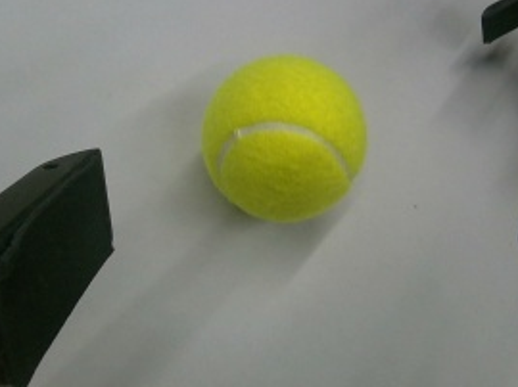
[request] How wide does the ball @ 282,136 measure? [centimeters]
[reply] 6.1
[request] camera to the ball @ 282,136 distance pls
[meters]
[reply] 0.140
